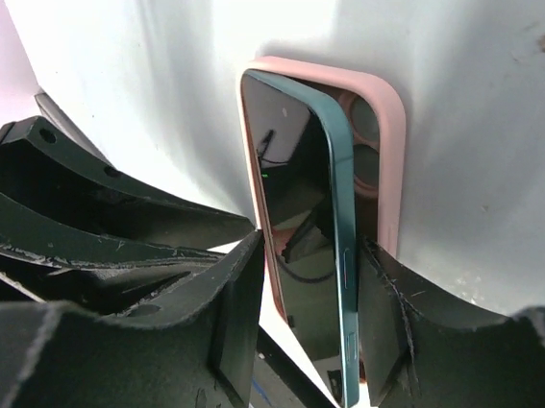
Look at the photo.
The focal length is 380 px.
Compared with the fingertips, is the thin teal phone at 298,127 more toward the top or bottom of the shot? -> The thin teal phone at 298,127 is closer to the top edge than the fingertips.
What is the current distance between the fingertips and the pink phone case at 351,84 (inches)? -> About 2.5 in from the pink phone case at 351,84.
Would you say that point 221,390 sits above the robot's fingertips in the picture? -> Nope.
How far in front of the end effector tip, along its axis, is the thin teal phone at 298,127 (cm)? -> 1.6 cm along the approach axis.
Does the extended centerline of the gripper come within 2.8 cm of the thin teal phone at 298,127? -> nope
